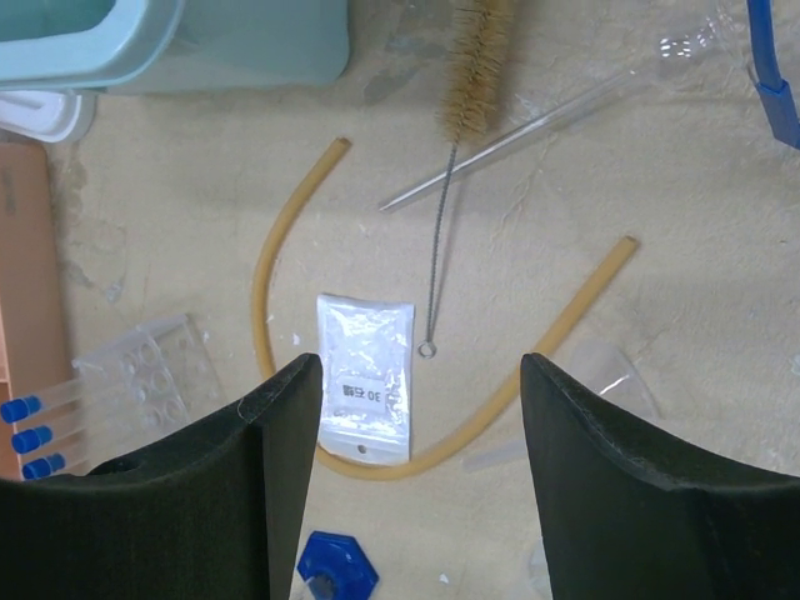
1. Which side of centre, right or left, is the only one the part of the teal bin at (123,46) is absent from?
right
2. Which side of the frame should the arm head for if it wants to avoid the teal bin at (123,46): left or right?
right
